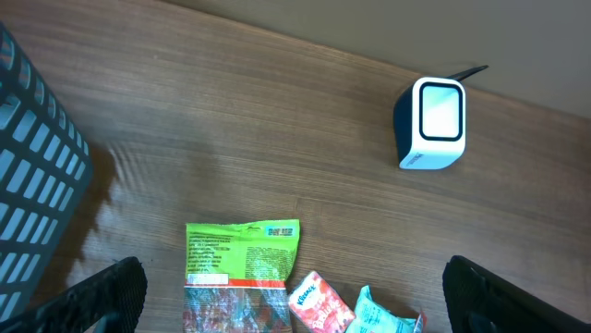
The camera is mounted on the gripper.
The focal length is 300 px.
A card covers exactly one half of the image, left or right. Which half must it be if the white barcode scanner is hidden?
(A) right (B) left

A

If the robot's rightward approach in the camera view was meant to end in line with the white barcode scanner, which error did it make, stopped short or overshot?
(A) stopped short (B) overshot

A

